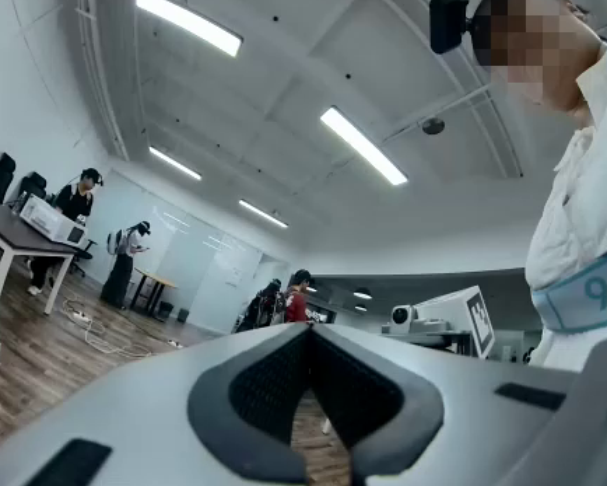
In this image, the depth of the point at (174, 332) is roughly 325 cm.
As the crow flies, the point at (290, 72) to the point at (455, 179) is 288 cm.
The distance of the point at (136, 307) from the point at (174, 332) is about 103 cm.
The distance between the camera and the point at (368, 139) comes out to 185 cm.
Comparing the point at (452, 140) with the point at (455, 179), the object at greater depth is the point at (455, 179).
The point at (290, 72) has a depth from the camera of 218 cm.
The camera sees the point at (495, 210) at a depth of 219 cm.
